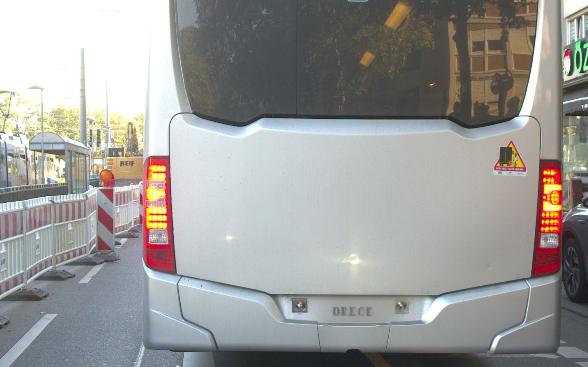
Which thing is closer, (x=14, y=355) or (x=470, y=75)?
(x=470, y=75)

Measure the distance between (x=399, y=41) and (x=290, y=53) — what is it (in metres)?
0.63

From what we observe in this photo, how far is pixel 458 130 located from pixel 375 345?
52.1 inches

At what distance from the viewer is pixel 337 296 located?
19.9ft

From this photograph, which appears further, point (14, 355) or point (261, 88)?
point (14, 355)

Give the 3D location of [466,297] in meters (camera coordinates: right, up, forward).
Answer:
(1.01, -0.67, 6.06)

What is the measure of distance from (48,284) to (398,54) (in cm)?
877

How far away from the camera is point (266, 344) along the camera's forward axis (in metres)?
6.05

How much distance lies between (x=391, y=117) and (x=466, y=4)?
78 centimetres

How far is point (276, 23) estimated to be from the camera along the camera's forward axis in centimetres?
605

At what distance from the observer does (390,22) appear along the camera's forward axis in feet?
19.7

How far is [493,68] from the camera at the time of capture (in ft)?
20.2

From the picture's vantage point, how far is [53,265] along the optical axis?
13.6 metres

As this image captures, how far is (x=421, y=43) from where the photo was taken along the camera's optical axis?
19.9ft

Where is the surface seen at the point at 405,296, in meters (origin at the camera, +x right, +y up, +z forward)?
(0.66, -0.67, 6.09)

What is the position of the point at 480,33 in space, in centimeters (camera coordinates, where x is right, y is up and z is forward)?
(110, 85, 612)

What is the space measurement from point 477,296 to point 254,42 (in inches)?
76.4

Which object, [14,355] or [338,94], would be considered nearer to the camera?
[338,94]

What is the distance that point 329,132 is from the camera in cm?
602

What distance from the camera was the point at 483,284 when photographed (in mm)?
6030

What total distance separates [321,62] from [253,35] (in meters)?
0.42
